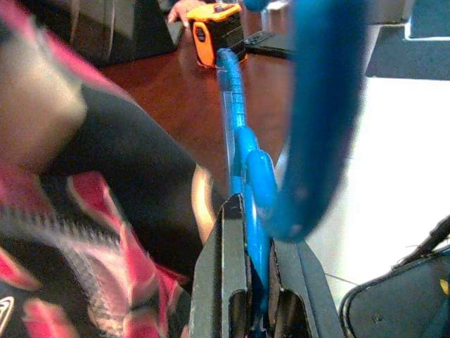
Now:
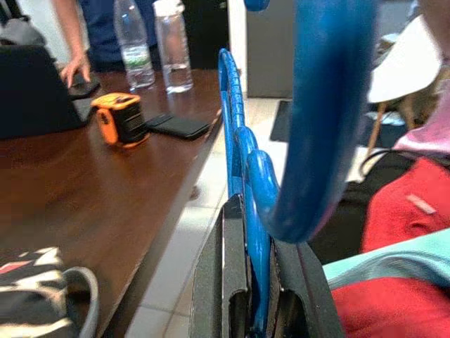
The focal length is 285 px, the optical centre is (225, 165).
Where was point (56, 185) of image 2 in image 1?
[153, 112]
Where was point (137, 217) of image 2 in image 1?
hidden
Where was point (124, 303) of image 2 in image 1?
hidden
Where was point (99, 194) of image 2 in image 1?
[199, 122]
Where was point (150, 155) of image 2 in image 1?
[252, 79]
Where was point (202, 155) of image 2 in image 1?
hidden
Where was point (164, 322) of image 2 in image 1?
hidden
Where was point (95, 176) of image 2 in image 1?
[193, 102]
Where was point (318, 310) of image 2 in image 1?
on the gripper
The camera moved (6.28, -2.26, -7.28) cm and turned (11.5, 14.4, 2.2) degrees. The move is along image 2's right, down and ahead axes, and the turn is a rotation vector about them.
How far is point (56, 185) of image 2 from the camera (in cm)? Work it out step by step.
Same point in image 1: (153, 112)
Lens distortion: small
With the camera's turn undone = (153, 112) rotated by (-11.5, -14.4, -2.2) degrees = (71, 172)
Parallax in x = 71 − 56 = 15 px
Pixels from centre = 71 − 225 = -154 px
Depth = (focal length × move right − pixels from centre × move ahead) / parallax = (285 × 6.28 − (-154) × (-7.28)) / 15 = (1789.8 − 1121.12) / 15 = 668.68 / 15 = 44.6 cm
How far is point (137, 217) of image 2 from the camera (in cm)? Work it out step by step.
Same point in image 1: hidden, so can't triangulate
Depth ≈ 36.7 cm
